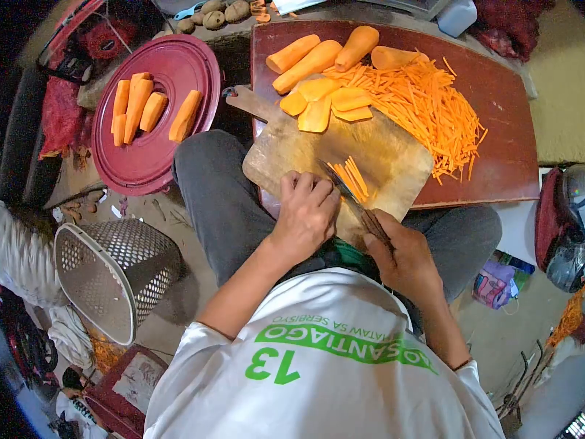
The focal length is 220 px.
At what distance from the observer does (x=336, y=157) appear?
0.36 metres

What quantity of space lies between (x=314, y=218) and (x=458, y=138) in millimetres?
350

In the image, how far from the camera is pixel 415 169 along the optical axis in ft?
1.19

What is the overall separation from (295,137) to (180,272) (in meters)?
0.74

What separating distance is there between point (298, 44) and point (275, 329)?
47.8 cm

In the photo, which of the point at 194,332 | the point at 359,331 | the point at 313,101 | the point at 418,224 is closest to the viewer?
the point at 359,331

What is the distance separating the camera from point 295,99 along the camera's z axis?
343 mm

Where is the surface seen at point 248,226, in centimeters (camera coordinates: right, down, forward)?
(-7.1, 1.1, 35.9)

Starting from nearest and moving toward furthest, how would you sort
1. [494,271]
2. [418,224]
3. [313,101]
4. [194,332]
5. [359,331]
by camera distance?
[359,331]
[194,332]
[313,101]
[418,224]
[494,271]

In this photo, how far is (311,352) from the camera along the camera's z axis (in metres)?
0.20

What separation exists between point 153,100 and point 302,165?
0.41m

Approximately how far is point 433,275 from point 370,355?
5.59 inches

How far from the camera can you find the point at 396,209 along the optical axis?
1.222 ft

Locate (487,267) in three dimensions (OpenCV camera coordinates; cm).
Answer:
(106.0, 25.4, 86.1)

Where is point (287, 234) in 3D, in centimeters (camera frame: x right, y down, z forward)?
(-0.7, 2.1, 31.8)

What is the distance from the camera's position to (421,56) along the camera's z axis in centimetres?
32.6

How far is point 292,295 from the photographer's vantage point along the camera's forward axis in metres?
0.33

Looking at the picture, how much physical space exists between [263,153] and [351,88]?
0.20 m

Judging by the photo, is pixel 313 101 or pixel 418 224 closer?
pixel 313 101

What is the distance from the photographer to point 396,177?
36.5 cm

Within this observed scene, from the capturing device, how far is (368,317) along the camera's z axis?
0.27 meters

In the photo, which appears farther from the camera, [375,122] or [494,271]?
[494,271]
